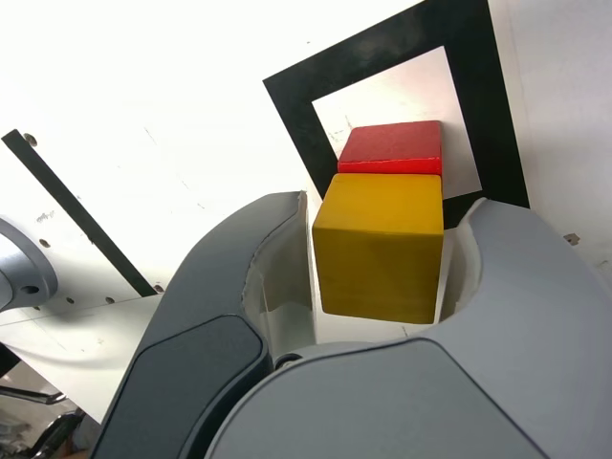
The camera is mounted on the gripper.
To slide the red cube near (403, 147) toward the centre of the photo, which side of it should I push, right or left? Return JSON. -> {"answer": "right"}
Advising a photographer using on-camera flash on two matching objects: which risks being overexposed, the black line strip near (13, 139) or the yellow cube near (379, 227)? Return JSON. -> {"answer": "the yellow cube"}
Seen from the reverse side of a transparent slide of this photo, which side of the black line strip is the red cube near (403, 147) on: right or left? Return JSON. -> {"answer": "left"}
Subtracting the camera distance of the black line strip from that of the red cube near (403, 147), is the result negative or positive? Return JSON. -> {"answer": "negative"}
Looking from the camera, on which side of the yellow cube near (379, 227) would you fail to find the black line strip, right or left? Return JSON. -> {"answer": "right"}
